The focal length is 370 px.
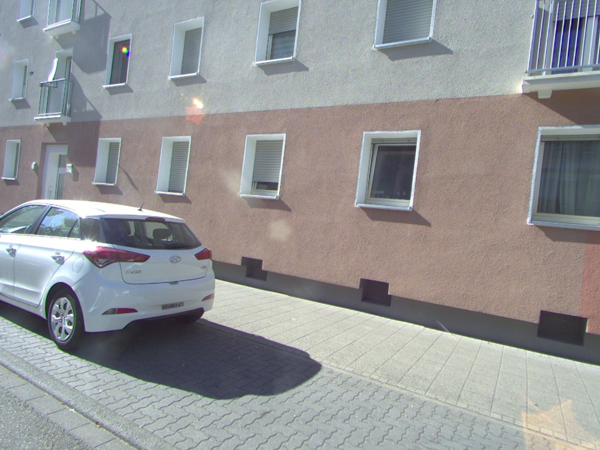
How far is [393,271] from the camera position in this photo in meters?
6.35

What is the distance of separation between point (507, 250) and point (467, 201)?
95 cm

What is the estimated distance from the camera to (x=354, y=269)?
265 inches

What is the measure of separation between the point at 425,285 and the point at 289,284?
2860 millimetres

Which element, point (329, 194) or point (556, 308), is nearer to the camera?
point (556, 308)

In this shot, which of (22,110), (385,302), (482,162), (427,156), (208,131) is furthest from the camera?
(22,110)

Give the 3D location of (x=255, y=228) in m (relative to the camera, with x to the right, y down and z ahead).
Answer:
(-0.95, 0.07, 8.04)

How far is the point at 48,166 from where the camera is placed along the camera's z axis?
43.2ft

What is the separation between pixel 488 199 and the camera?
563cm

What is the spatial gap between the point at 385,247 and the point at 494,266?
1.78 meters

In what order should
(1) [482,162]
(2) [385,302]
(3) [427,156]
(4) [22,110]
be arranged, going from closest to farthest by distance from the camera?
(1) [482,162], (3) [427,156], (2) [385,302], (4) [22,110]

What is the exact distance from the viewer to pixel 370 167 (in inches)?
282

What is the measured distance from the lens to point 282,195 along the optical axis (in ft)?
25.3

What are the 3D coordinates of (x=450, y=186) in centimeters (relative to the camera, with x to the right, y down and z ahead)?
(248, -61, 595)

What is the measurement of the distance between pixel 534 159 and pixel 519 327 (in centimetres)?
246

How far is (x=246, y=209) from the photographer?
26.9 ft

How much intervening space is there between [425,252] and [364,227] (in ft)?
3.88

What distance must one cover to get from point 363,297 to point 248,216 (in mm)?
3033

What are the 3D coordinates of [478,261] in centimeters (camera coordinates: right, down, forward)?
(280, 55, 564)

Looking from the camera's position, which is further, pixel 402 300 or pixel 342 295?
pixel 342 295

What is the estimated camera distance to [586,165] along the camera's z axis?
5.45m

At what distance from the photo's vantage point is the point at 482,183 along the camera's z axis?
18.7ft

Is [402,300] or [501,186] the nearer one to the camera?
[501,186]
